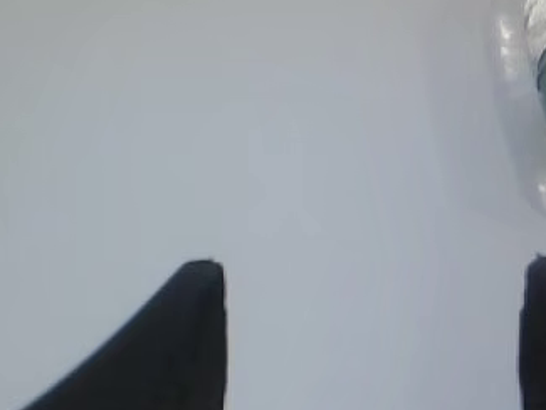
From the look of it, the spot at pixel (x=247, y=236) is 15 inches from the camera.
Measured from the camera, the spot at pixel (x=214, y=224) is 16 inches away.
The distance between the lens and the spot at pixel (x=167, y=106) is 17 inches.
The distance between the lens and the spot at pixel (x=336, y=34) is 18 inches.
The spot at pixel (x=163, y=106) has a depth from the camera of 17 inches.
The camera sees the spot at pixel (x=84, y=187) at a depth of 16 inches.
From the viewpoint of this photo, the spot at pixel (x=76, y=177) is 17 inches away.
